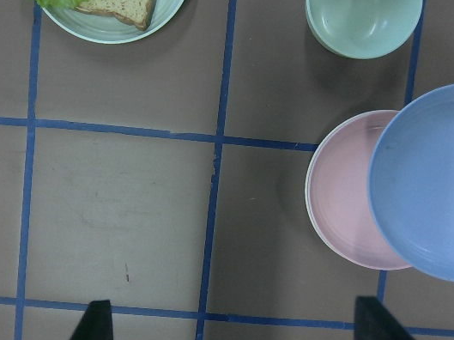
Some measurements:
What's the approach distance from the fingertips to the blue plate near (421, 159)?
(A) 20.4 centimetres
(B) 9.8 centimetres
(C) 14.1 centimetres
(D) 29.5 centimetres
(D) 29.5 centimetres
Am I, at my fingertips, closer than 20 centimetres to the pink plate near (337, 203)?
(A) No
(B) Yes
(A) No
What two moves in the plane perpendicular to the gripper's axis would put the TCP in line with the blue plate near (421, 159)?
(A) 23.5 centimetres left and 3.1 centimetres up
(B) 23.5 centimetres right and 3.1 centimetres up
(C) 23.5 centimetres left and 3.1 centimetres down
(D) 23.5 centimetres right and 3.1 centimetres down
(B) 23.5 centimetres right and 3.1 centimetres up
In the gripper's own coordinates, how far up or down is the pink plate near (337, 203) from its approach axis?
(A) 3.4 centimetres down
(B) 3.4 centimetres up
(A) 3.4 centimetres down
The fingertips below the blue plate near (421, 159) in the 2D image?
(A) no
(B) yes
(B) yes
